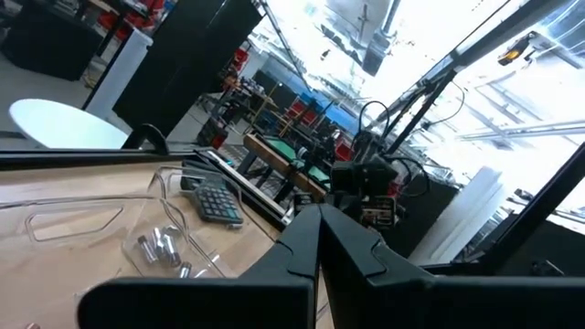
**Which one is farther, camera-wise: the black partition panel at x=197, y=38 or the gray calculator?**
the black partition panel

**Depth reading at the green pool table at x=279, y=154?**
197.4 cm

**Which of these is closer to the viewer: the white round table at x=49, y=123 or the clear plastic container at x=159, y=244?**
the clear plastic container

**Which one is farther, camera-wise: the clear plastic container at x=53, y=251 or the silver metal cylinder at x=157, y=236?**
the silver metal cylinder

